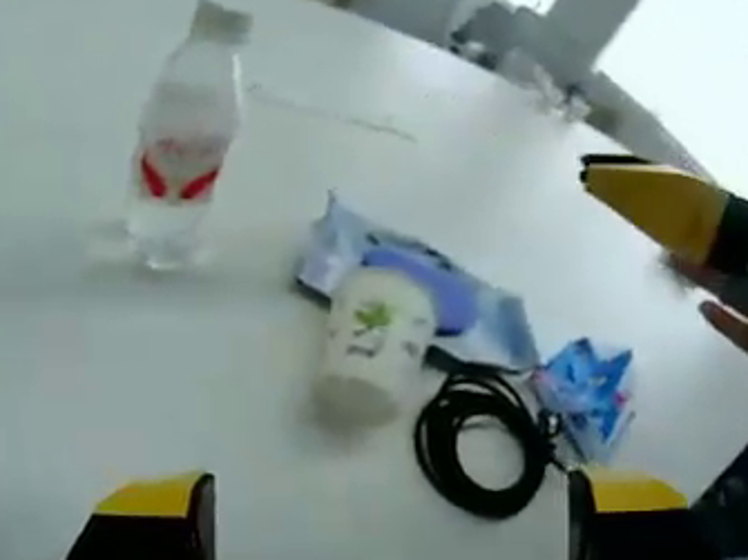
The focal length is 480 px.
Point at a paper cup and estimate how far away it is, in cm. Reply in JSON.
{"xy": [382, 311], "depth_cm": 28.2}
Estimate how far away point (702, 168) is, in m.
2.02
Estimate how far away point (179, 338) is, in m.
0.27
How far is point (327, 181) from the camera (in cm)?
46.0
